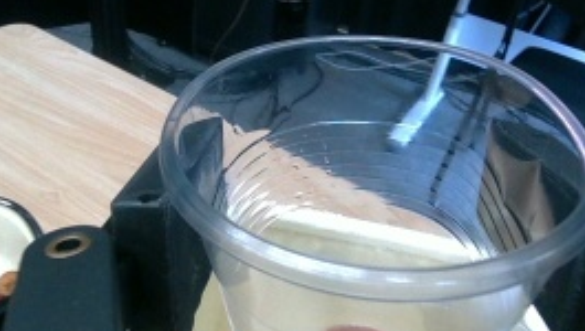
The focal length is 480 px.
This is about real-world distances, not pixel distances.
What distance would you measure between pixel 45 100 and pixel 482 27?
1.49 metres

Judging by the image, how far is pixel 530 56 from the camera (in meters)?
1.31

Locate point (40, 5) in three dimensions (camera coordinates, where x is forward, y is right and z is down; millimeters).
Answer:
(1397, -740, -472)

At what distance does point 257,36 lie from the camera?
5.329 ft

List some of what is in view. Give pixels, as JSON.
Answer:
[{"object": "clear plastic cup", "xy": [380, 223]}]

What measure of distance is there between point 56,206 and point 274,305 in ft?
1.30

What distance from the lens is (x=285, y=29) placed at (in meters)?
1.76

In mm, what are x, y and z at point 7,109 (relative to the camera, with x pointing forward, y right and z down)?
(501, -295, -59)

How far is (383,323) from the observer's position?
0.07 m

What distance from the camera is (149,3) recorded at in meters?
1.67

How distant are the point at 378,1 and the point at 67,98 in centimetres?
178.1

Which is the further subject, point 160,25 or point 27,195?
point 160,25

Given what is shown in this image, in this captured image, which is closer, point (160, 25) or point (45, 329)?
point (45, 329)

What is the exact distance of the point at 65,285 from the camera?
2.38 inches

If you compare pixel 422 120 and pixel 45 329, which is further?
pixel 422 120

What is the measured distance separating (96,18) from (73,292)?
164.7cm

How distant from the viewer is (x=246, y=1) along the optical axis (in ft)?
4.90

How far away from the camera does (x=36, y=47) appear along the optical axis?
0.60 meters
